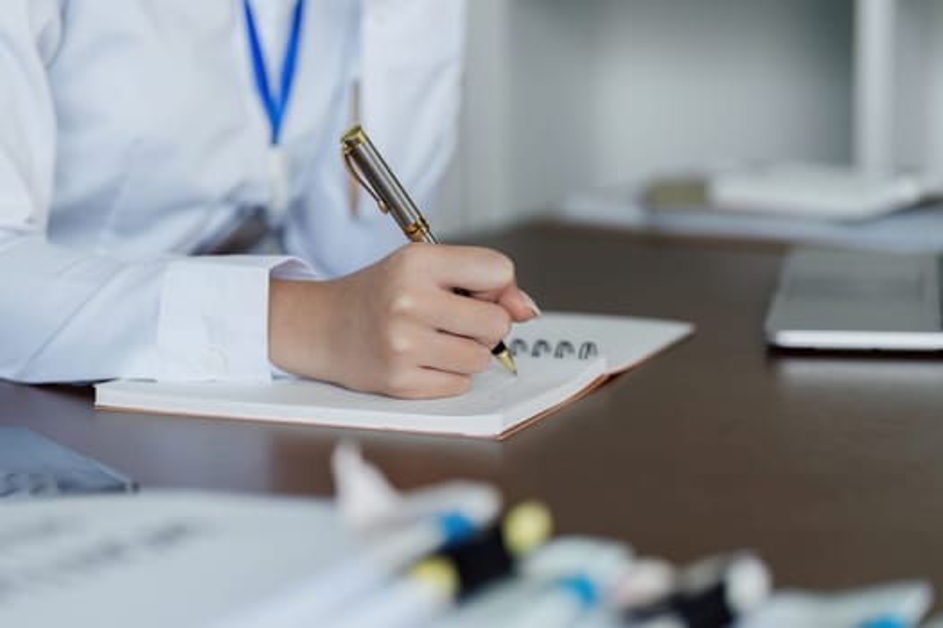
Input: Estimate depth: the shirt cuff. Measure in centimetres. Format: JSON
Output: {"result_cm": 108.0}
Input: Estimate depth: the pen clip. Measure in centimetres. Format: JSON
Output: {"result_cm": 110.7}
Input: Estimate depth: the black pen @ (396, 203). Measure in centimetres. Format: JSON
Output: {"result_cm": 109.2}
Input: How long is the black pen @ (396, 203) physically in centimetres? Format: JSON
Output: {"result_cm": 13.1}
